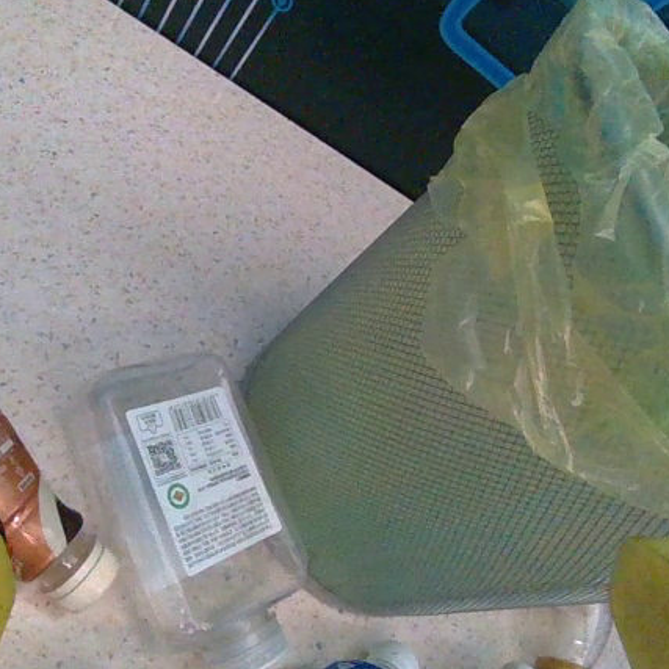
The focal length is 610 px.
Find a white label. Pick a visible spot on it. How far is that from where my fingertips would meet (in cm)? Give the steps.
Where the fingertips would meet: at (308, 566), depth ≈ 9.3 cm
White label: at (209, 484), depth ≈ 31.2 cm
Forward = object depth - fingertip depth = 31.2 - 9.3 = 21.9 cm
Right of the fingertips ≈ -4.8 cm
Down from the fingertips ≈ 3.9 cm
Total distance = √(forward² + right² + down²) = √(21.9² + (-4.8)² + 3.9²) = 22.8 cm
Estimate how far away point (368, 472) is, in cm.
28.6
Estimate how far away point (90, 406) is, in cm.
29.8
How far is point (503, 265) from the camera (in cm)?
20.0
